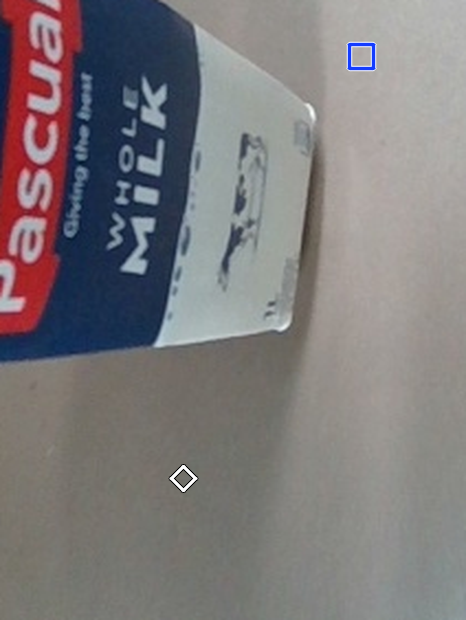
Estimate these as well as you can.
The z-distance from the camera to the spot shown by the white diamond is 33.0 centimeters.
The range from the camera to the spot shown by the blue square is 29.7 centimeters.
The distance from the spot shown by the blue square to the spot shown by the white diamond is 16.9 centimeters.
